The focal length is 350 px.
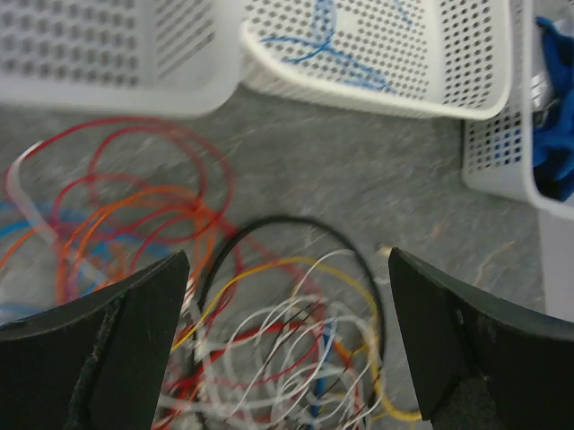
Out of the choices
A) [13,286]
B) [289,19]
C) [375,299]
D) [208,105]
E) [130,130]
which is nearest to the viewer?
[208,105]

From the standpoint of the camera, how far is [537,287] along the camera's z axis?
0.575m

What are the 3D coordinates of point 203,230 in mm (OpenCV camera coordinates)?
(-76, 12, 299)

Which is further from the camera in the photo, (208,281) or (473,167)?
(473,167)

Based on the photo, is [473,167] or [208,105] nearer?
[208,105]

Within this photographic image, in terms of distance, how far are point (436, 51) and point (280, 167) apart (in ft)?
0.941

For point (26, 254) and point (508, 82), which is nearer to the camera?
point (26, 254)

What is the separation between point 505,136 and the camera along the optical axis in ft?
1.343

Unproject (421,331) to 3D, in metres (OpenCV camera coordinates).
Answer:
(0.042, 0.037, 0.113)

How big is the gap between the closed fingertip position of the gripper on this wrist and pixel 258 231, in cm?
18.0

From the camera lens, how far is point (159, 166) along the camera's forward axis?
0.934 feet

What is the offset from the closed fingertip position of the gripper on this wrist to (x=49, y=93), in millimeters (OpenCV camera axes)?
(-111, -76, 12)

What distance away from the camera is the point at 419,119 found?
0.446 meters

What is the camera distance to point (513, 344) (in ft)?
0.217

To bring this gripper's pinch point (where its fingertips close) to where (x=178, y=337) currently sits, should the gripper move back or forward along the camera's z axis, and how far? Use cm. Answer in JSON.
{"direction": "forward", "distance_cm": 12.8}

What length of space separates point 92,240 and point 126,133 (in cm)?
8.6

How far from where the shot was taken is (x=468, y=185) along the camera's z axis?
477 mm

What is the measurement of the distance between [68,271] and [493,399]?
0.879ft

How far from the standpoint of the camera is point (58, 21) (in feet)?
0.815

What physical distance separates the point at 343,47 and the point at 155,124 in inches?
8.79

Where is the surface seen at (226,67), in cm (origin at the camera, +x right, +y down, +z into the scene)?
(-3.9, -8.9, 20.8)

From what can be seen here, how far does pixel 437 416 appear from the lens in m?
0.101

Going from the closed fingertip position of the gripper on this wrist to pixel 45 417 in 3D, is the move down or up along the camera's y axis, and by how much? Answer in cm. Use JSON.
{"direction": "down", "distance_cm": 2.0}

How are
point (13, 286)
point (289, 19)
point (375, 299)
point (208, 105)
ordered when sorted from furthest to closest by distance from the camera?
point (375, 299)
point (289, 19)
point (13, 286)
point (208, 105)

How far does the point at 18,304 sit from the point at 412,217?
1.281 feet

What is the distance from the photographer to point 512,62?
0.399 m

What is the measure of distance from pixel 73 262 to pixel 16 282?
0.113 ft
